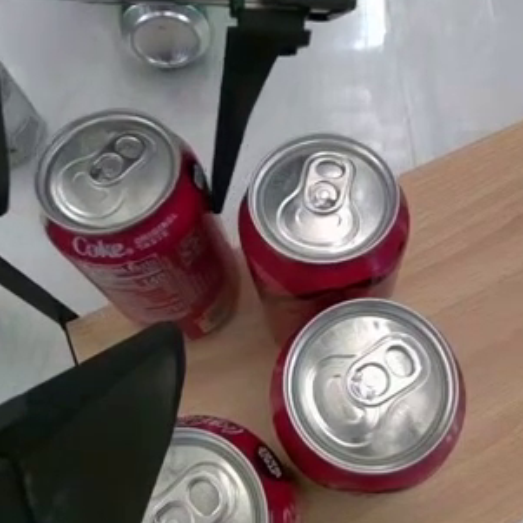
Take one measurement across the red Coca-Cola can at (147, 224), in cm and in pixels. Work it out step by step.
Actual span: about 5.5 cm
Edges: (64, 255), (208, 202)
Apparent span = sqrt((208 - 64)^2 + (255 - 202)^2) = 153 px
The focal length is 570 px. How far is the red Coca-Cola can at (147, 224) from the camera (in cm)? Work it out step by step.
Depth = focal length * actual span / apparent span = 570 * 5.5 / 153 = 20.5 cm
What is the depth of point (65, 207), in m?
0.199
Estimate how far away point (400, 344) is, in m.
0.186
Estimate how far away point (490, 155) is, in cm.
35.4
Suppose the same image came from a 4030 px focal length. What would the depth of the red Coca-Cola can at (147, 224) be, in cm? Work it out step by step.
Depth = focal length * actual span / apparent span = 4030 * 5.5 / 153 = 144.9 cm
